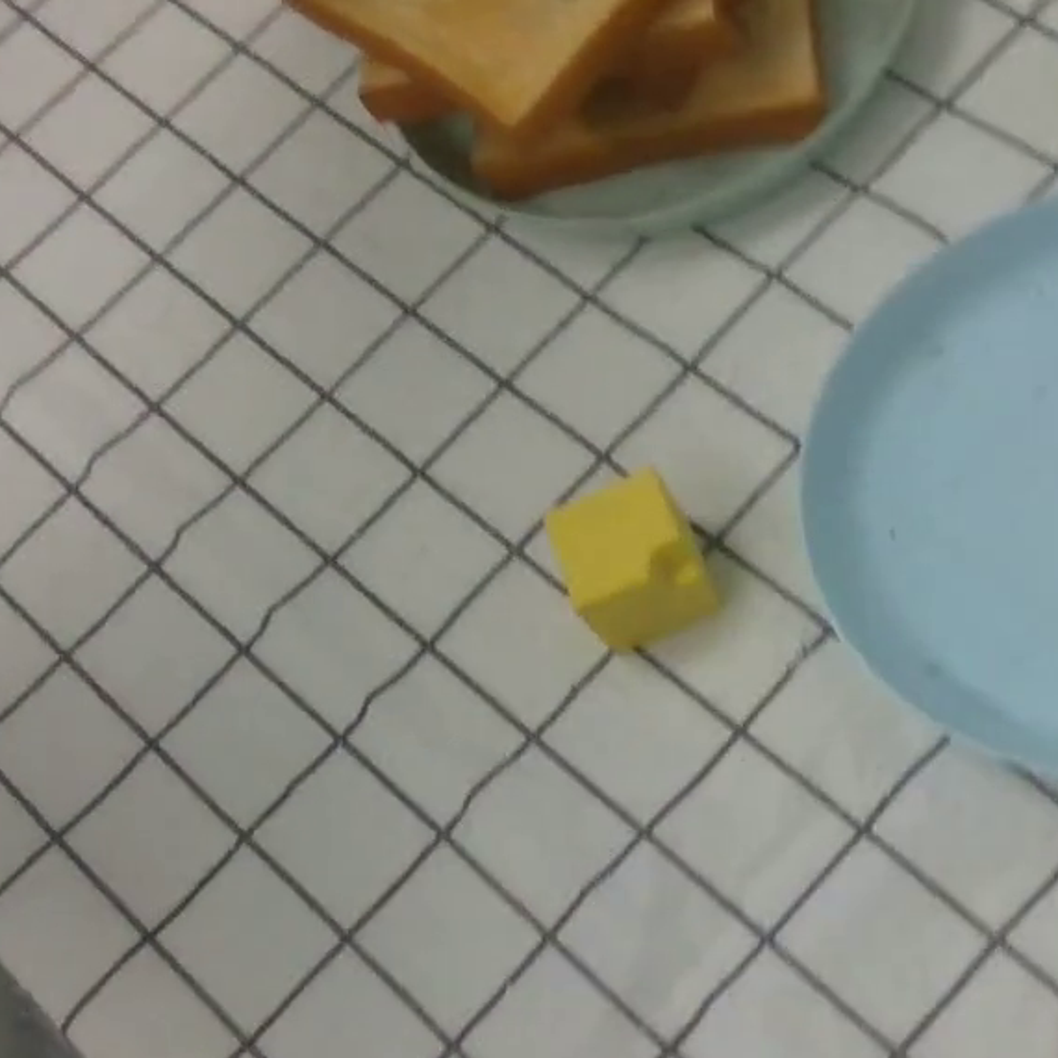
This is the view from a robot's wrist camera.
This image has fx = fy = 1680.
The estimated depth of the yellow block from the camera is 46.7 centimeters.
The white grid-lined cloth has a depth from the camera of 46.4 centimeters.
The real-world distance between the yellow block at (x=625, y=540) and the white grid-lined cloth at (x=551, y=947) is approximately 11.5 centimeters.
In reality, the yellow block is 3.8 centimeters wide.
